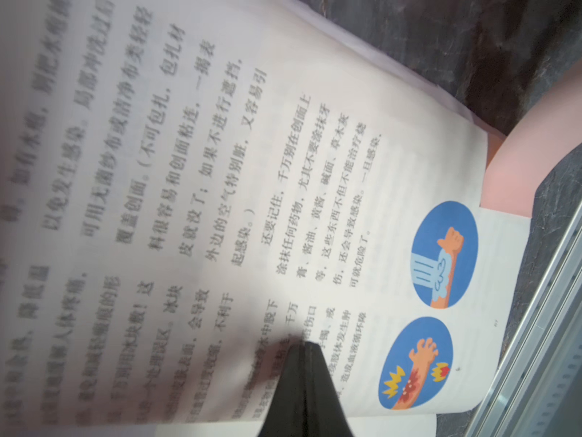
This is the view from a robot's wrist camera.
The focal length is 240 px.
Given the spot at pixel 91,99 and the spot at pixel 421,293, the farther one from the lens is the spot at pixel 421,293.
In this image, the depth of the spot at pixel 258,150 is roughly 84 millimetres.
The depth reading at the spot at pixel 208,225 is 84 millimetres.
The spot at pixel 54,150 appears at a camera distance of 71 millimetres.
